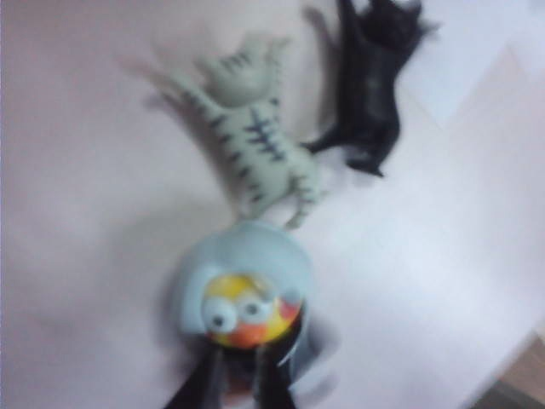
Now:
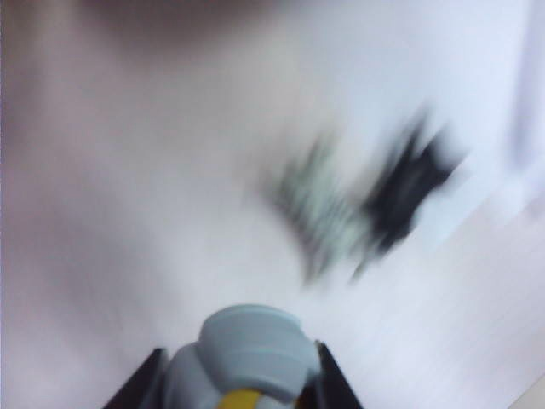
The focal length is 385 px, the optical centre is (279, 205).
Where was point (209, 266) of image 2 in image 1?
[127, 189]
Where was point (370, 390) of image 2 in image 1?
[378, 314]
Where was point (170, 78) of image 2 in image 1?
out of view
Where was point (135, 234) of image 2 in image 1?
[7, 158]
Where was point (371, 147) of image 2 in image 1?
out of view
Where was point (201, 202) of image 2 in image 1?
[93, 99]
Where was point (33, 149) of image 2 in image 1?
out of view
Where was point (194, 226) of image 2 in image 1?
[91, 135]
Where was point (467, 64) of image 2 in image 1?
out of view
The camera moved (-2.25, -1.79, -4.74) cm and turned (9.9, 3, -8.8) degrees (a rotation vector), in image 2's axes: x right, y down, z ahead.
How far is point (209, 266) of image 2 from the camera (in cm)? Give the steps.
Same point in image 1: (127, 189)
Lens distortion: small
Without the rotation = (127, 189) rotated by (-9.9, -3, 8.8) degrees = (102, 231)
Shift in x = 102 - 209 = -107 px
Pixels from centre = 102 - 279 = -177 px
Depth = (focal length · move right - pixels from centre · move ahead) / shift = (385 · (-2.25) - (-177) · (-4.74)) / (-107) = (-866.25 - 838.98) / (-107) = -1705.23 / (-107) = 15.9 cm
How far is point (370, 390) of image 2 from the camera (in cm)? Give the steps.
Same point in image 1: (378, 314)
Lens distortion: small
Without the rotation = (378, 314) rotated by (-9.9, -3, 8.8) degrees = (339, 402)
Shift in x = 339 - 370 = -31 px
Pixels from centre = 339 - 279 = 60 px
Depth = (focal length · move right - pixels from centre · move ahead) / shift = (385 · (-2.25) - 60 · (-4.74)) / (-31) = (-866.25 - (-284.4)) / (-31) = -581.85 / (-31) = 18.8 cm
